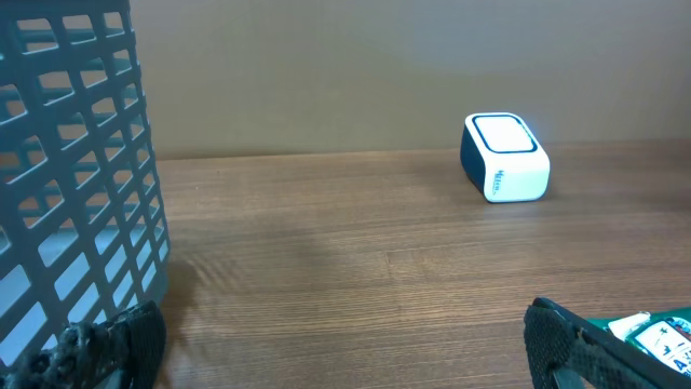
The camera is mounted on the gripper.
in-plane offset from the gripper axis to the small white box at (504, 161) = right 8 in, then down 3 in
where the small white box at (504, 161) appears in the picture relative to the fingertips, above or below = above
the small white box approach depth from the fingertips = 14 in
